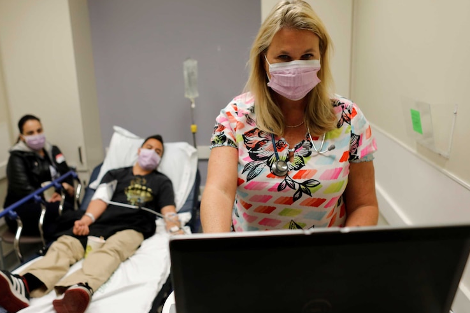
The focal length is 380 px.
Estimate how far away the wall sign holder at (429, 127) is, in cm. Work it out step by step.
Opposite edges: (445, 104), (446, 158)
Physical size ≈ 21.3 cm
Apparent size = √((446 − 445)² + (158 − 104)²) = 54 px
Distance = focal length × physical size ÷ apparent size = 380 × 21.3 ÷ 54 = 149.9 cm
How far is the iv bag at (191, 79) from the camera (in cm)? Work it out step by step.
Opposite edges: (190, 58), (191, 100)
Physical size ≈ 36.2 cm
Apparent size = √((191 − 190)² + (100 − 58)²) = 42 px
Distance = focal length × physical size ÷ apparent size = 380 × 36.2 ÷ 42 = 327.5 cm
